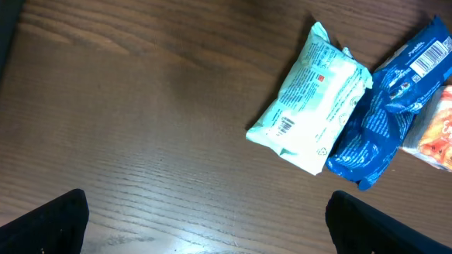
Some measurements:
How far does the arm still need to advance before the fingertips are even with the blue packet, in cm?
16.7

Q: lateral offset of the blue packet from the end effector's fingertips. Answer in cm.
right 20.2

